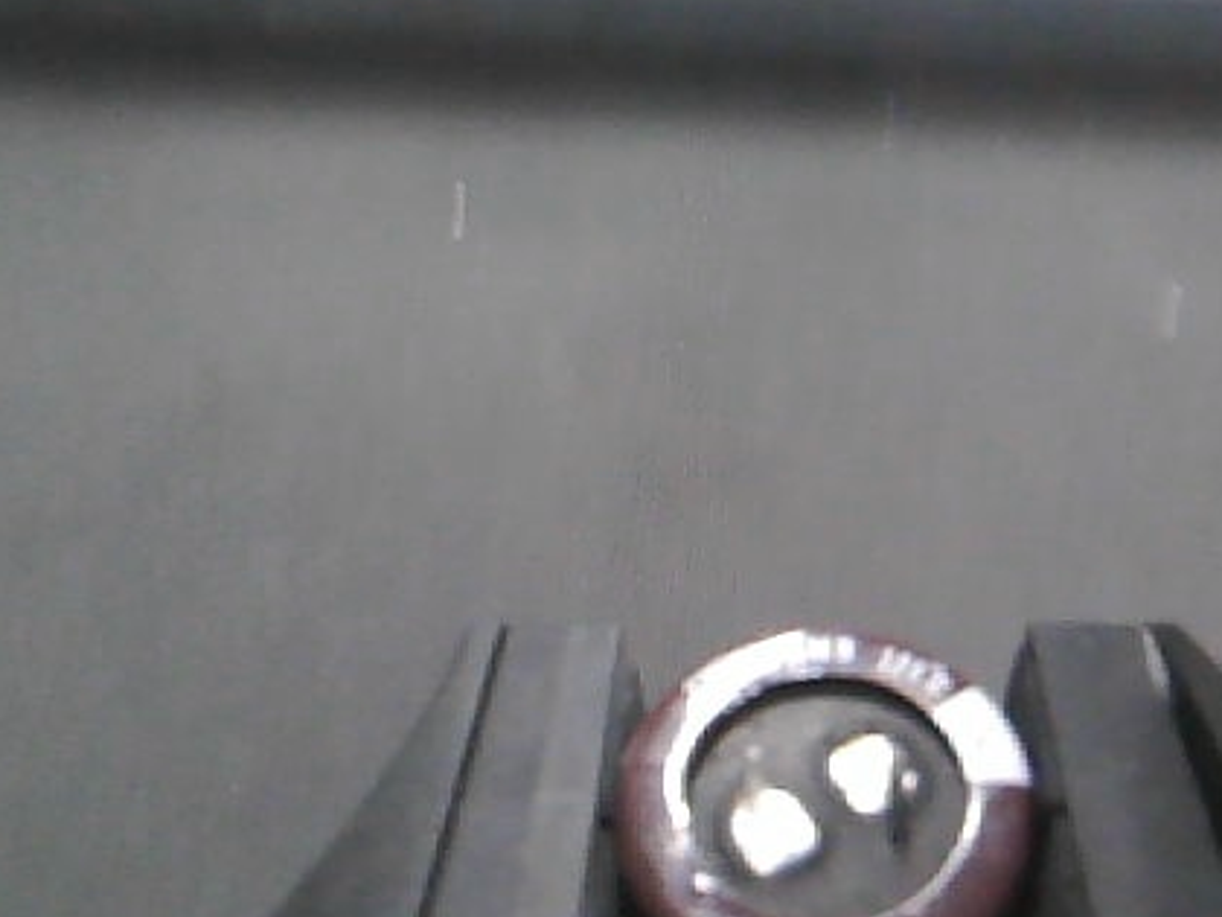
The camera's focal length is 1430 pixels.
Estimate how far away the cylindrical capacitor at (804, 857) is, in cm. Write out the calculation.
Actual size ≈ 2.5 cm
Opposite edges: (624, 857), (1028, 857)
Size in the image = 1028 - 624 = 404 px
Depth = focal length * actual size / size in the image = 1430 * 2.5 / 404 = 8.8 cm
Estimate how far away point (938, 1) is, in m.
0.68
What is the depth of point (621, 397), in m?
0.54
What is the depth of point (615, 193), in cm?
65.6
